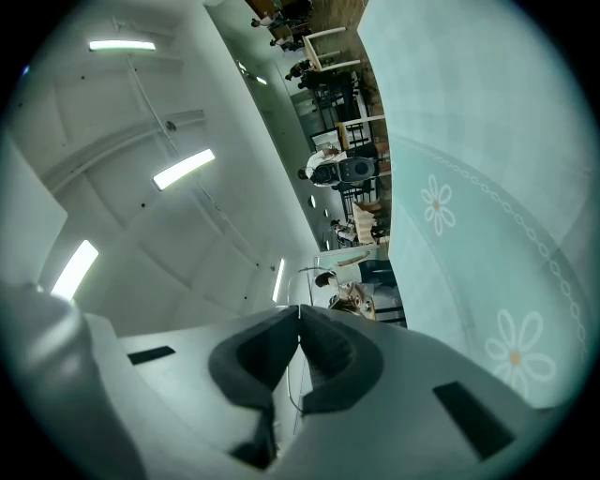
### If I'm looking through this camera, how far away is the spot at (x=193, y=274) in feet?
7.5

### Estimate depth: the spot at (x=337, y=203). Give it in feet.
19.7

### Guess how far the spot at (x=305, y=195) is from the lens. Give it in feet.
18.2

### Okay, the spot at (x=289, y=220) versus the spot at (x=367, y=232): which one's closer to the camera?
spot at (x=367, y=232)

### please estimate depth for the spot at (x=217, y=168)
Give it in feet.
9.5

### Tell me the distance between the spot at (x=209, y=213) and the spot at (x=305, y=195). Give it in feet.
12.2

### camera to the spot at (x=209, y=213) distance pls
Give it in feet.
9.0

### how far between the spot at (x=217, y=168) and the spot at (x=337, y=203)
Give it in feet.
15.7

